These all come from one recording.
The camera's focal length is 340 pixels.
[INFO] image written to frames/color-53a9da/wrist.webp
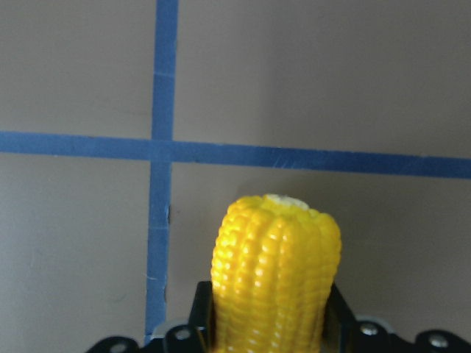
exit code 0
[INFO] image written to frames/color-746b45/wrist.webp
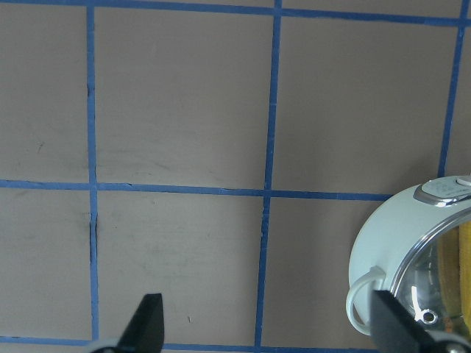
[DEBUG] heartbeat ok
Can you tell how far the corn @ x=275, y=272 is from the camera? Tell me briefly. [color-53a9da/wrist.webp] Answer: The depth is 123 mm.
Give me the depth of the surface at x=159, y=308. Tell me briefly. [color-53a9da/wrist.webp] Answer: The camera is 168 mm from the surface at x=159, y=308.
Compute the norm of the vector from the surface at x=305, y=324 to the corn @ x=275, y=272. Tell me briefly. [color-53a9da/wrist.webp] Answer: Best guess: 24 mm.
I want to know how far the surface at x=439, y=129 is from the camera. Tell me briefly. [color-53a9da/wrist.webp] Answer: Around 158 mm.
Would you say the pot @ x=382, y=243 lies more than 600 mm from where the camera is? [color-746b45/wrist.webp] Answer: no
